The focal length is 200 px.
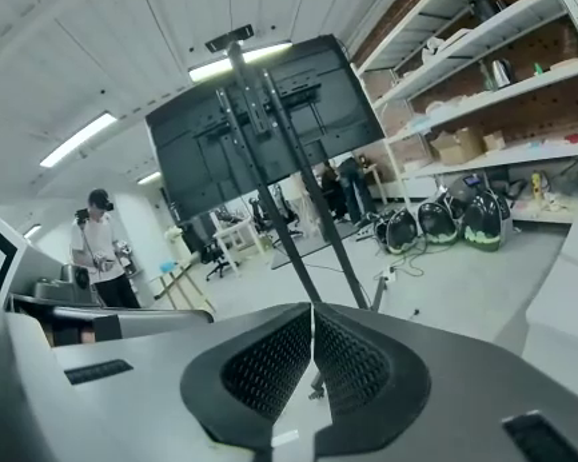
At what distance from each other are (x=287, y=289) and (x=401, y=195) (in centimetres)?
242.8

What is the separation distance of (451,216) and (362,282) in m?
0.924

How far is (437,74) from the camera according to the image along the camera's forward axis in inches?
49.31

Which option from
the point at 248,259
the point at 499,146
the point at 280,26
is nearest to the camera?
the point at 499,146

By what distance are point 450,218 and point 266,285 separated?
2115 millimetres

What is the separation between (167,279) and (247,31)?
4910mm

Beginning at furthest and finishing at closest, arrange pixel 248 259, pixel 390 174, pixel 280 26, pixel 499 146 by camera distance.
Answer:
1. pixel 248 259
2. pixel 390 174
3. pixel 280 26
4. pixel 499 146

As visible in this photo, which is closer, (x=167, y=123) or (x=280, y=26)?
(x=167, y=123)

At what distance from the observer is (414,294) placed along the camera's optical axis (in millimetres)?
1185

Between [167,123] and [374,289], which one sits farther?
[374,289]

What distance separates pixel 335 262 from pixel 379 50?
7.426 ft

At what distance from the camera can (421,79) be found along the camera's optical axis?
1294 mm

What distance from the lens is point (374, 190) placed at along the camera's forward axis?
3762 millimetres

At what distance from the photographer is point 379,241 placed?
5.985 ft

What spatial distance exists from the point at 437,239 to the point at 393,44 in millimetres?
1896

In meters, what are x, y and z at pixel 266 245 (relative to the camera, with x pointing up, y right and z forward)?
(-0.287, -0.460, 4.148)

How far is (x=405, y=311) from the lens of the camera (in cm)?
110.0

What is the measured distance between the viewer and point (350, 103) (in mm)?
879

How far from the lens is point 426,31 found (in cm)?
111.8

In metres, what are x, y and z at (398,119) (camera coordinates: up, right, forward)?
(1.571, 1.540, 2.364)

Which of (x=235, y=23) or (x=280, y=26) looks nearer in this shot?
(x=235, y=23)

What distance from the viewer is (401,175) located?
202.5cm

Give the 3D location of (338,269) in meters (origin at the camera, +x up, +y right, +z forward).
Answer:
(-0.404, 0.506, 2.074)
